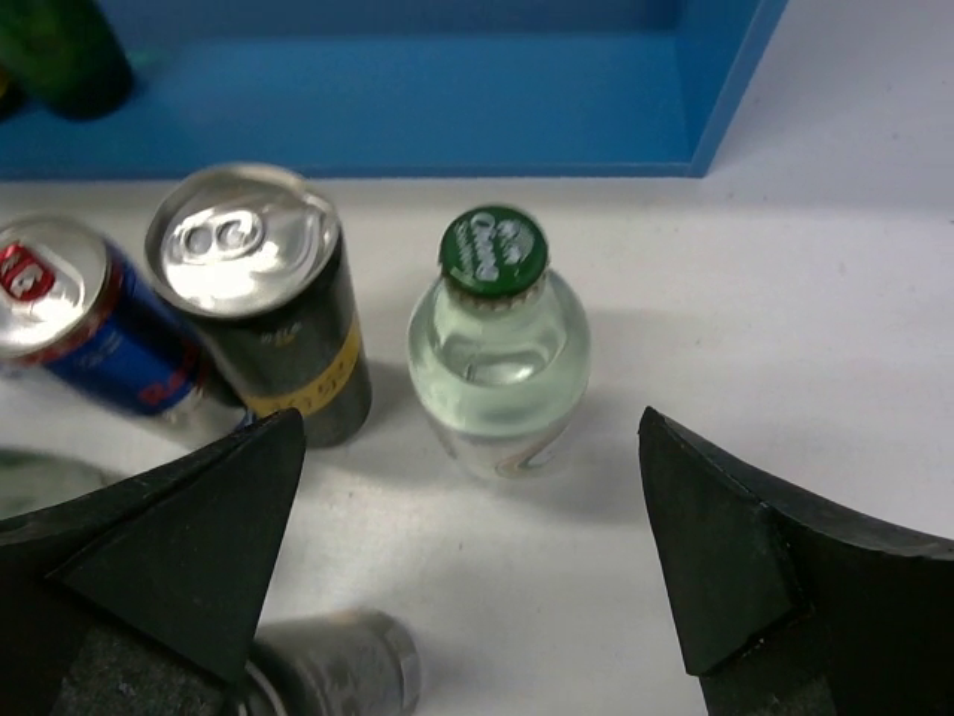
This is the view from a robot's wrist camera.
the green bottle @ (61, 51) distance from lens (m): 0.329
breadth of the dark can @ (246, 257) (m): 0.054
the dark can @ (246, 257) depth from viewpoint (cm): 17.0
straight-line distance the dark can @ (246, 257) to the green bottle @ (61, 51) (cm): 27.4
